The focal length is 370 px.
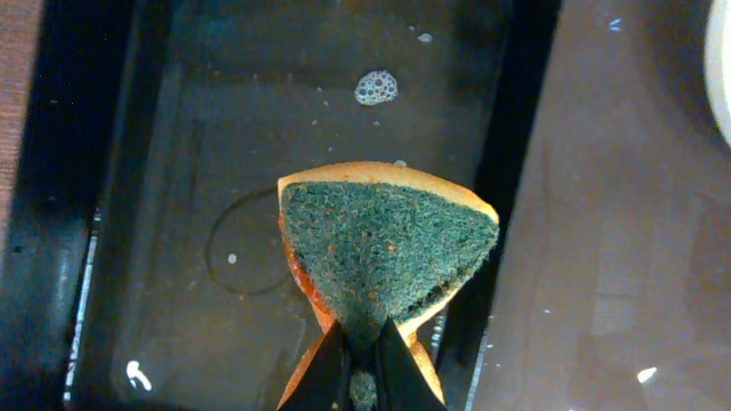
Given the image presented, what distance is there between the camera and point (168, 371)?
18.3cm

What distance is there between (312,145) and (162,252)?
0.090 m

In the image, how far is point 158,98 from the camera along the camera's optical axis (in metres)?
0.176

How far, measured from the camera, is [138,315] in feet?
0.593

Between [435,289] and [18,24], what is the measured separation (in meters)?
0.223

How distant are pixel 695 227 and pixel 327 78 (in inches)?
8.11

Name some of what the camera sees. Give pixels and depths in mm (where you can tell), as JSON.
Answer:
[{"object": "sponge", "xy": [383, 247], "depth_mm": 83}, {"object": "black water basin", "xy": [171, 171]}]

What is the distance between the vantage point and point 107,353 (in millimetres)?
181

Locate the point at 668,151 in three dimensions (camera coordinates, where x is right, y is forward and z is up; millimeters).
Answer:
(156, 190, 29)

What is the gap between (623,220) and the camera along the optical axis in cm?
19.1

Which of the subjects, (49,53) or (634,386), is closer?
(49,53)

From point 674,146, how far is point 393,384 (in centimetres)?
21.1

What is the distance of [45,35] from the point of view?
0.172 m

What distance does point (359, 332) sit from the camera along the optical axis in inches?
3.22

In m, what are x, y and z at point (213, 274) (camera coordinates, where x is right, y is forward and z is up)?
(-0.076, 0.181, -0.033)

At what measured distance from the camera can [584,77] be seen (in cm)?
18.6
